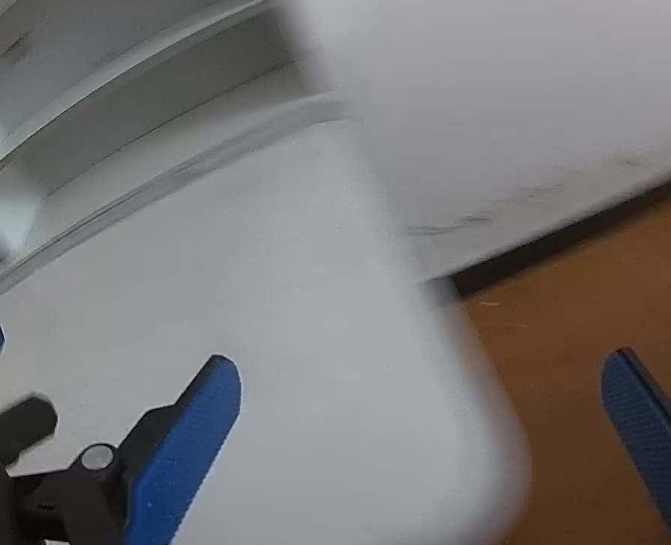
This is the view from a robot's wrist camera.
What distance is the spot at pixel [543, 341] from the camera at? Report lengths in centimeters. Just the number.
87.2

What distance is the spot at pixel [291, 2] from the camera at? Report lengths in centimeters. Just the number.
39.5

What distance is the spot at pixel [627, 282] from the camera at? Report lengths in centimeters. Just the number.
86.3

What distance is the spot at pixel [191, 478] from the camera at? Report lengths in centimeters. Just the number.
9.0

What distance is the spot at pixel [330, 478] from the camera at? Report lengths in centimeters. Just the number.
20.3

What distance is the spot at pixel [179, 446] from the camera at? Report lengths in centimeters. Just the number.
8.7

